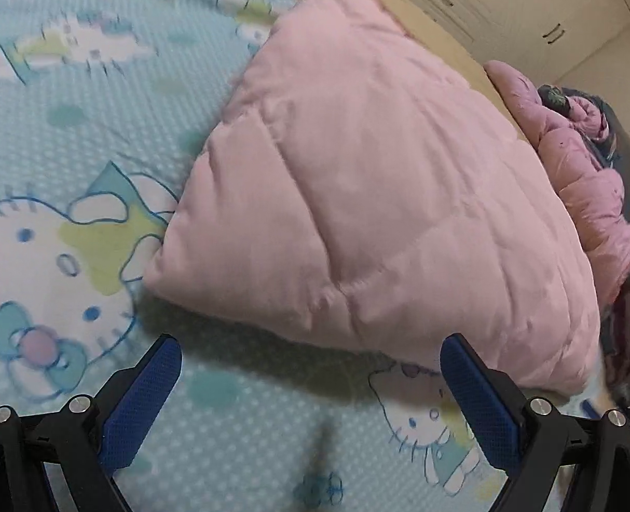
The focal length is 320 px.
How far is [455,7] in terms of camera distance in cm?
167.1

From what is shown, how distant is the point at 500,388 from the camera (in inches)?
2.82

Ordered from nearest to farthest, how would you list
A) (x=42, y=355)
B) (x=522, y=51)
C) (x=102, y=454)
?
1. (x=102, y=454)
2. (x=42, y=355)
3. (x=522, y=51)

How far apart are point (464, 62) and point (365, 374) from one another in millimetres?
1277

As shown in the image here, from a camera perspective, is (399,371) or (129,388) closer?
(129,388)

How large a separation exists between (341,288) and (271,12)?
298 millimetres

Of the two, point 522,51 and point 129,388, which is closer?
point 129,388

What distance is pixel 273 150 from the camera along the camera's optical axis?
11.0 centimetres

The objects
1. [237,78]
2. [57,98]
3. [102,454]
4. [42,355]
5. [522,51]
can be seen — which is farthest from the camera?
[522,51]

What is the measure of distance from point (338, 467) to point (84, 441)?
113 mm

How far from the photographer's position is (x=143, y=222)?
0.420 feet

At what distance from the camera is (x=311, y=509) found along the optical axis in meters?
0.106

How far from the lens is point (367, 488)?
0.123 meters

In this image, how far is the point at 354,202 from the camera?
0.357 ft

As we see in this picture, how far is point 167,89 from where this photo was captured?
166 millimetres

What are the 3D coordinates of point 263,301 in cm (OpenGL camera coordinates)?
(-1.7, -1.5, -10.5)

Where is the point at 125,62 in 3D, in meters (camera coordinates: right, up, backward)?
(-0.124, 0.127, -0.154)

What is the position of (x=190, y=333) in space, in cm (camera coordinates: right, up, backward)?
(-5.0, -3.1, -12.0)

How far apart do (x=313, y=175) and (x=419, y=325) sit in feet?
0.223

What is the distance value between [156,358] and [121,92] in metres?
0.155

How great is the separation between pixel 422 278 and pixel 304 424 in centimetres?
8.0

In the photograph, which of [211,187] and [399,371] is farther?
[399,371]

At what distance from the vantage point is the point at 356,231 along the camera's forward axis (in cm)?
10.8
